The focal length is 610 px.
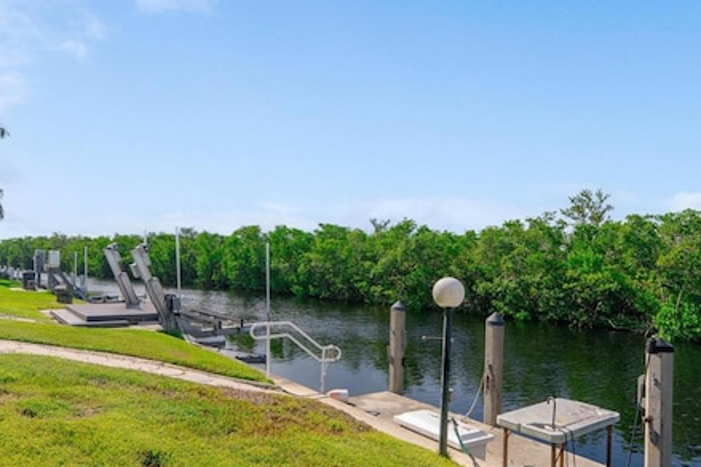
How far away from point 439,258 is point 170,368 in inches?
1085

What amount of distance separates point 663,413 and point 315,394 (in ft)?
17.9

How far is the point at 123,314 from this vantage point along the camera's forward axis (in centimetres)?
1822

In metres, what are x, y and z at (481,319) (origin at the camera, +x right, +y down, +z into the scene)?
(6.73, 4.43, 31.55)

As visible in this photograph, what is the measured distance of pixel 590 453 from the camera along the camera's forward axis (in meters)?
10.7

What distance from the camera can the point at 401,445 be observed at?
6.93 meters

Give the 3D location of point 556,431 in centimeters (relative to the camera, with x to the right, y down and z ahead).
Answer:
(222, 214, 660)

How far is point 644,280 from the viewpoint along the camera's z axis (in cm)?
2643

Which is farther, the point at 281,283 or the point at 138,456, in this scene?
the point at 281,283

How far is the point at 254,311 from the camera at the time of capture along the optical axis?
35.1 m

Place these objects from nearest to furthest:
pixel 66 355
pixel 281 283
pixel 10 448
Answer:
pixel 10 448, pixel 66 355, pixel 281 283

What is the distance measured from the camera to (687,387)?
1601cm

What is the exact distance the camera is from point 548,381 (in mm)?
16380

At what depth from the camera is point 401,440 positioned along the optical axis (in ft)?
24.5

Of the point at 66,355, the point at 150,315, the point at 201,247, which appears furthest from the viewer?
the point at 201,247

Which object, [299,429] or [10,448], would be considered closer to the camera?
[10,448]

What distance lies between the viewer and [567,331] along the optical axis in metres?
27.2

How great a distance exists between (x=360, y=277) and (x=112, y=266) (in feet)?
72.4

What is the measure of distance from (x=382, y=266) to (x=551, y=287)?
427 inches

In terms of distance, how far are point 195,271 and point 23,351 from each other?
165 ft

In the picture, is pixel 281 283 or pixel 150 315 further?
pixel 281 283

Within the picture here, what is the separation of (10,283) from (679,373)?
33.6 m

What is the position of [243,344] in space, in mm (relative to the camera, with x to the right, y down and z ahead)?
(-3640, 3784, 20593)
